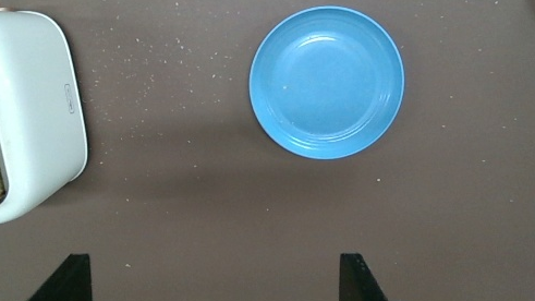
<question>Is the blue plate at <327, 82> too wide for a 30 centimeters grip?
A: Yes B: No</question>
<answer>B</answer>
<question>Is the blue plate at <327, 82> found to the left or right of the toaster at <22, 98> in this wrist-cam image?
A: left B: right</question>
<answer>B</answer>
